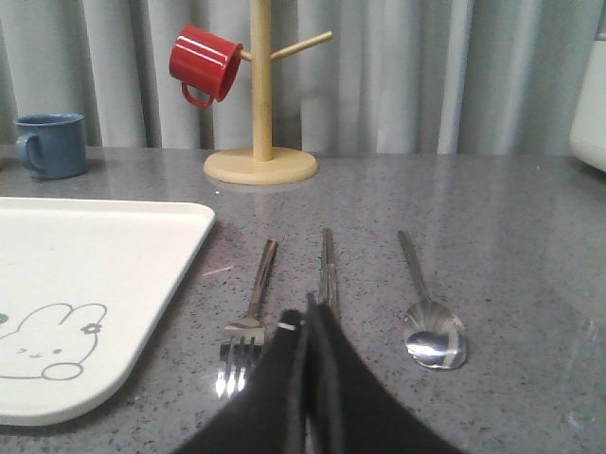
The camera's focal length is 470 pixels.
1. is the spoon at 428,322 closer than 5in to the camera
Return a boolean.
false
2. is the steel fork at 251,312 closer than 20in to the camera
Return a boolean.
true
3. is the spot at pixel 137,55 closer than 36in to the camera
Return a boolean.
true
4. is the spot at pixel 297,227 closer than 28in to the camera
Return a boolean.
true
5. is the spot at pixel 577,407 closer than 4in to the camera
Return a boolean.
false
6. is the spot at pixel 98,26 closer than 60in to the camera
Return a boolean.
true
